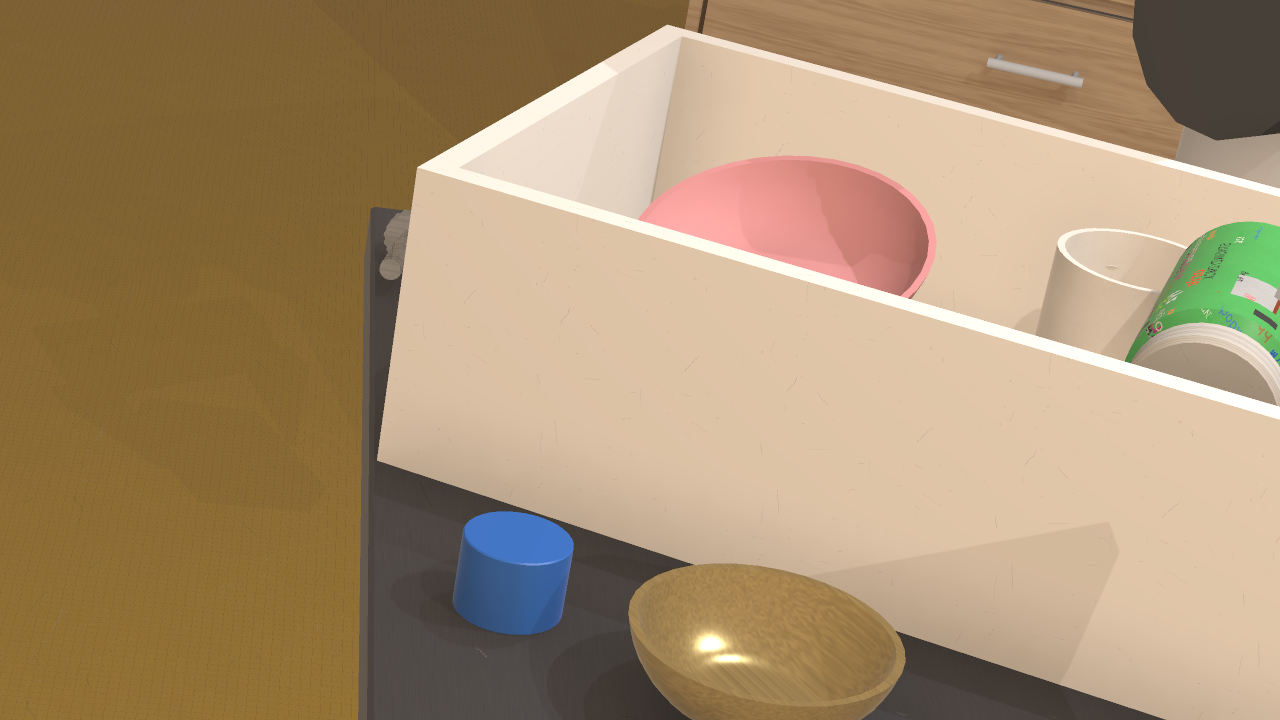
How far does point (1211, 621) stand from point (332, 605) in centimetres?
155.5

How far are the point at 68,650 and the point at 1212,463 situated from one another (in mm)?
1524

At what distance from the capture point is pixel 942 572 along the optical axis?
93.5 cm

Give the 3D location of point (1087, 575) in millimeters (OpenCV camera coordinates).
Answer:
(156, 75, 915)

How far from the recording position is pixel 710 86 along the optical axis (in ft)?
3.867

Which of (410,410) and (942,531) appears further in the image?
(410,410)

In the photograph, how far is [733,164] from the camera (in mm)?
1052

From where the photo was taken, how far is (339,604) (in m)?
2.382

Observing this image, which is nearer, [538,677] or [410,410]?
[538,677]

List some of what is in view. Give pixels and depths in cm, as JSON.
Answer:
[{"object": "bowl", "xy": [762, 645], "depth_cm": 90.6}]

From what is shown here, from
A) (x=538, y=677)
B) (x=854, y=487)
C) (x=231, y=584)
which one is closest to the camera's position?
(x=538, y=677)

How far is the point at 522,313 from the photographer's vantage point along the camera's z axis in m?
0.964

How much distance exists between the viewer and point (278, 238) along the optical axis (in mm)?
3173

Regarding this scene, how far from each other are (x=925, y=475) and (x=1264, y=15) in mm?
319

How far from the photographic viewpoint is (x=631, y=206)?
1.179 meters

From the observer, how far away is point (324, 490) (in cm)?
258.4

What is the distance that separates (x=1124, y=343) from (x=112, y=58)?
9.357 feet

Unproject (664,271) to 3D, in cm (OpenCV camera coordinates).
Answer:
(0.9, -3.2, 93.8)
